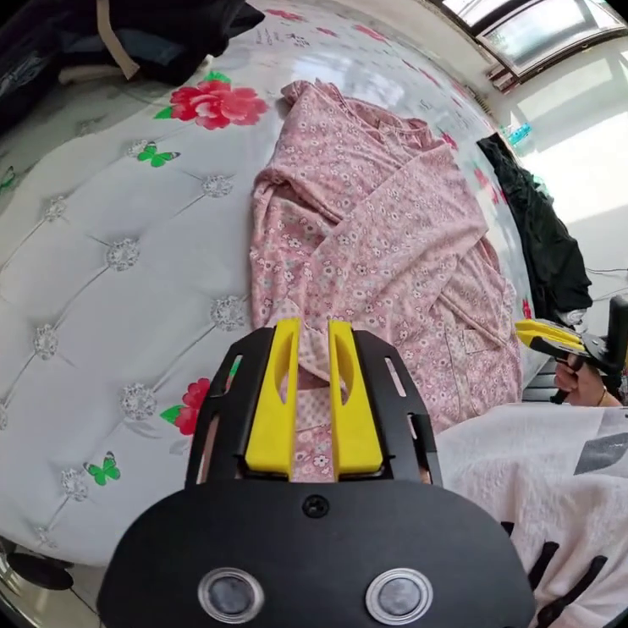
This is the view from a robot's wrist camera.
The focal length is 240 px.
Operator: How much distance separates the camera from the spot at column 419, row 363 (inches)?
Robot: About 10.4 inches.
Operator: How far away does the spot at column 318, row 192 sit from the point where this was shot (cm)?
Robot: About 23.8 centimetres.
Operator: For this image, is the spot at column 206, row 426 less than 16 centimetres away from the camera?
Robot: Yes.
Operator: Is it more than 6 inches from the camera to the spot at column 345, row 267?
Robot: Yes.
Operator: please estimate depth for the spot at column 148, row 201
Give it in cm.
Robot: About 18.7 centimetres.
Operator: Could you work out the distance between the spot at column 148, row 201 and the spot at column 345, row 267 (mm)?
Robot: About 217 millimetres.
